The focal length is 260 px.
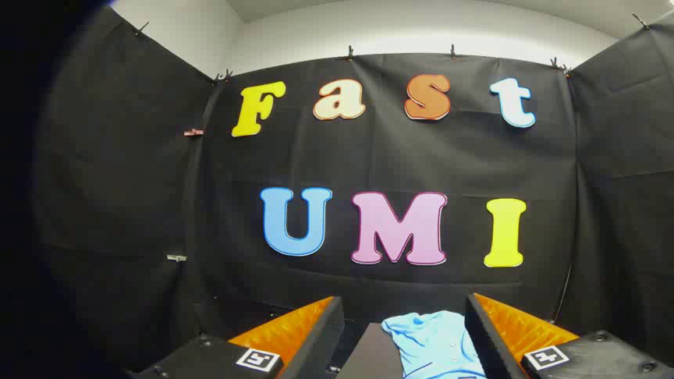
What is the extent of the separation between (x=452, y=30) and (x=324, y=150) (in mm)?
1163

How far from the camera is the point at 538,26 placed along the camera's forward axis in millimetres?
979

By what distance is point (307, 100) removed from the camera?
115.4 centimetres

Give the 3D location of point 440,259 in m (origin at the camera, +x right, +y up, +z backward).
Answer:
(0.361, -0.293, -0.834)

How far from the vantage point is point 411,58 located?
1.054m

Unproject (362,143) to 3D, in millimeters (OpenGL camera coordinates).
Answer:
(98, 216, -1021)

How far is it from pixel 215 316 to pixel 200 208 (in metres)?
0.631

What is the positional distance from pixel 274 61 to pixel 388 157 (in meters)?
1.150

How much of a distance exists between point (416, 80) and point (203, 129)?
1.212 m

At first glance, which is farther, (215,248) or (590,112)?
(215,248)

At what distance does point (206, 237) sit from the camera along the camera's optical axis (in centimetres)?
116.1

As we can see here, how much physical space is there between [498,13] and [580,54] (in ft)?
2.190

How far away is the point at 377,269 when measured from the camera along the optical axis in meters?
0.901

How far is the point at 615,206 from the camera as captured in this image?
0.490 metres

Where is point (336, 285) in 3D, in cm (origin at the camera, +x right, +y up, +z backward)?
(-1.9, -42.1, -93.3)

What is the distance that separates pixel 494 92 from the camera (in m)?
0.892

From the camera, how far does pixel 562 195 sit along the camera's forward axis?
28.18 inches

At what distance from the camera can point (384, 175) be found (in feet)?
3.168

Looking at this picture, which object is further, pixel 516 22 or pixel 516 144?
pixel 516 22

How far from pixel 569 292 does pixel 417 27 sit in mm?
1814

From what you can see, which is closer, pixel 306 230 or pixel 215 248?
pixel 306 230
